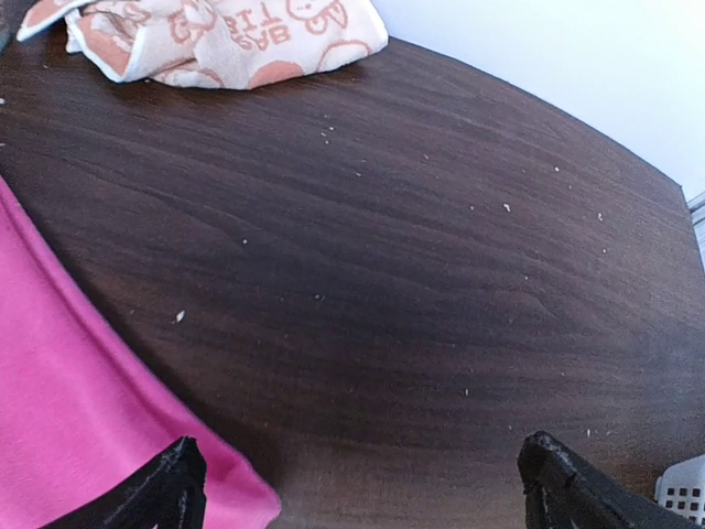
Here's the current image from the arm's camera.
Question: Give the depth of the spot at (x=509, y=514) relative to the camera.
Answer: Its depth is about 17.3 centimeters.

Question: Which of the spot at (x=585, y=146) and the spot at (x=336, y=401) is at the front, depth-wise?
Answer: The spot at (x=336, y=401) is nearer.

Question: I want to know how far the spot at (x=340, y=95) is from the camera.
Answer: I'd say 25.7 centimeters.

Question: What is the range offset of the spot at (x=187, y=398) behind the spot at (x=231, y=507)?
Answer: About 2.2 centimeters.

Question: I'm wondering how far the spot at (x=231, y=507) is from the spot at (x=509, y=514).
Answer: Best guess: 15.5 centimeters.

